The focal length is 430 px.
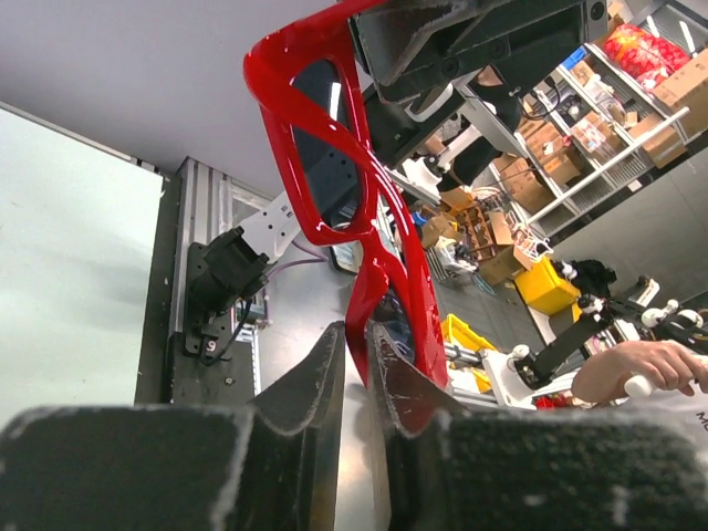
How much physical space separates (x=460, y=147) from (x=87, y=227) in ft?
4.216

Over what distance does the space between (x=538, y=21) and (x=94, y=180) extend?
0.668 meters

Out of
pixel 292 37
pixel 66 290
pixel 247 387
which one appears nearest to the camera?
pixel 292 37

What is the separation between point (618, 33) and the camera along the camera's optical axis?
12.006ft

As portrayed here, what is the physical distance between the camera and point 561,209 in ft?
12.895

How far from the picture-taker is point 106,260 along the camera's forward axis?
582 millimetres

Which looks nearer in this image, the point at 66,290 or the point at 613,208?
the point at 66,290

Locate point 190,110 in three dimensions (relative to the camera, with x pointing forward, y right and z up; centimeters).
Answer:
(73.9, -28.7, 27.3)

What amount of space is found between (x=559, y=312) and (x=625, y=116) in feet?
5.839

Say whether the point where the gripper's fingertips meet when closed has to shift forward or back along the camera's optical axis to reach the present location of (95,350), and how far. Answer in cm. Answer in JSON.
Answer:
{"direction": "forward", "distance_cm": 35.5}

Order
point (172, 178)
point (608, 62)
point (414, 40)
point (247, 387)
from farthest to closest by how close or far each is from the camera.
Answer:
point (608, 62), point (172, 178), point (247, 387), point (414, 40)

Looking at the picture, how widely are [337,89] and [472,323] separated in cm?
303.8

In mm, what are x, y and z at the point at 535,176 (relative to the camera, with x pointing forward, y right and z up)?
(3956, 1638, 850)

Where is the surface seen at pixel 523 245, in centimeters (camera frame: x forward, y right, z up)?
(367.3, 141.4, 20.4)

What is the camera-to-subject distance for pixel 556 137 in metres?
3.839

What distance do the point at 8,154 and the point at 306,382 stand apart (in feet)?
2.262

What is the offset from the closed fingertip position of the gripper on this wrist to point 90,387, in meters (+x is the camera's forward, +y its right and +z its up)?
(0.328, -0.297, -0.115)

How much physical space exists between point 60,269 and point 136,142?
1.067 ft

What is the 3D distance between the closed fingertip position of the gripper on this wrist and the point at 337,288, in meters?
0.747

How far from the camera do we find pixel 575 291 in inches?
156.91

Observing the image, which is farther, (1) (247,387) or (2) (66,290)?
(1) (247,387)

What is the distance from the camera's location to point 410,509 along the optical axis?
50 millimetres

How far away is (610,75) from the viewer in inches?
145.34

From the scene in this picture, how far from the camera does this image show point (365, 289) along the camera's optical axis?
0.490 feet

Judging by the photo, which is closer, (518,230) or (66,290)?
(66,290)

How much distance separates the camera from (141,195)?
690 millimetres

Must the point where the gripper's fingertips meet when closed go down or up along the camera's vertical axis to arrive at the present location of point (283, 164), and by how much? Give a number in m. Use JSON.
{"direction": "up", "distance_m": 0.046}
